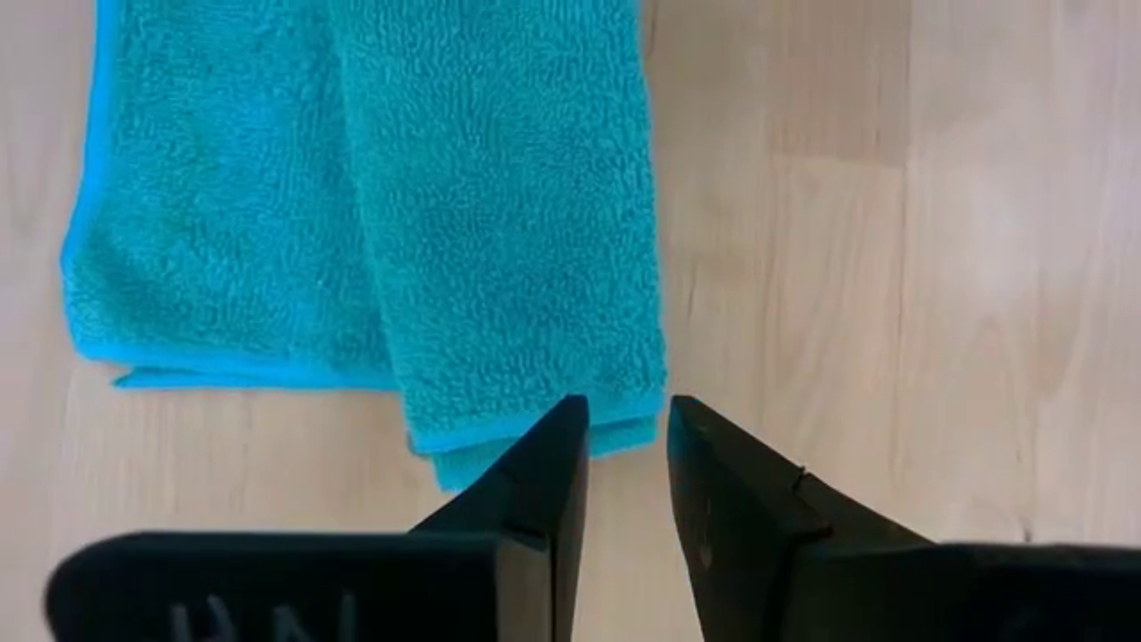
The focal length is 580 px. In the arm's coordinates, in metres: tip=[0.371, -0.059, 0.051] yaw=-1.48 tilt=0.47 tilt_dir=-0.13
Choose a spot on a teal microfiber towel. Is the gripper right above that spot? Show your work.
Teal microfiber towel: at (279, 204)
Going straight down, the gripper lands at: (603, 418)
Gap right in the picture ≈ -0.085 m
Gap up in the picture ≈ 0.057 m
Picture right, in the arm's axes = (cos(yaw), sin(yaw)) = (cos(-1.48), sin(-1.48)) = (0.091, -0.996)
Picture up, in the arm's axes = (-sin(yaw), cos(yaw)) = (0.996, 0.091)
Move = gap right * picture right + gap up * picture up = -0.085 * (0.091, -0.996) + 0.057 * (0.996, 0.091) = (0.049, 0.090) m
Goal = tip + move = (0.371, -0.059) + (0.049, 0.090) = (0.420, 0.031) m
Length of the move = sqrt(0.049^2 + 0.090^2) = 0.102 m
Lined up (within 0.02 m)? 0.102 >= 0.02, so no
